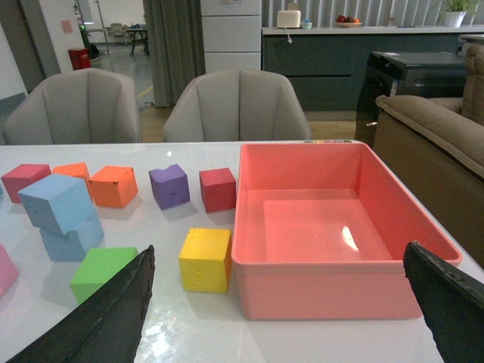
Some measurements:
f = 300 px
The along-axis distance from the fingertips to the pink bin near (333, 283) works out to 15.8cm.
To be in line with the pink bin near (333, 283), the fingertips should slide 9.2cm right.
